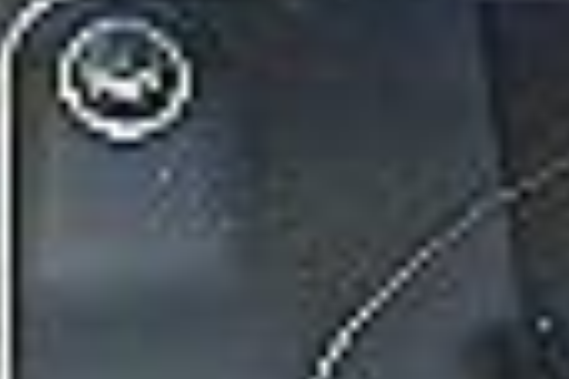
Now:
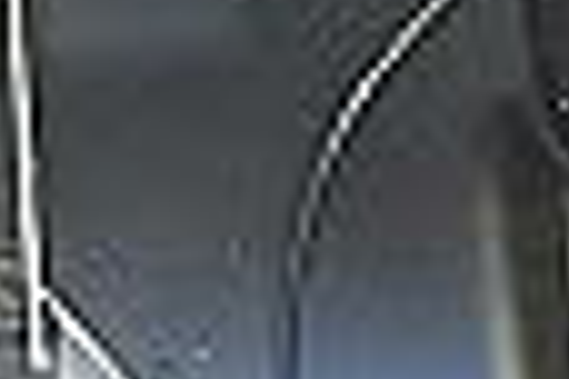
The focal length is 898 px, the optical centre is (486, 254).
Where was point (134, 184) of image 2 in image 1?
out of view
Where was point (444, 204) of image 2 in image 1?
out of view
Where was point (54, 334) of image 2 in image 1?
out of view
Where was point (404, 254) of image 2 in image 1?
out of view
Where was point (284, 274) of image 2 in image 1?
out of view
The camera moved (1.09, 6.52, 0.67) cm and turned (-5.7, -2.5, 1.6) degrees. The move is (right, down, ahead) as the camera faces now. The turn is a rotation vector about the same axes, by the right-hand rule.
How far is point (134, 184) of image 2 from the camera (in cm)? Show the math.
Match in image 1: out of view, so can't triangulate
Depth by eye ~ 38.1 cm
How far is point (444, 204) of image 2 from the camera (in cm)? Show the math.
Match in image 1: out of view, so can't triangulate
Depth by eye ~ 41.1 cm
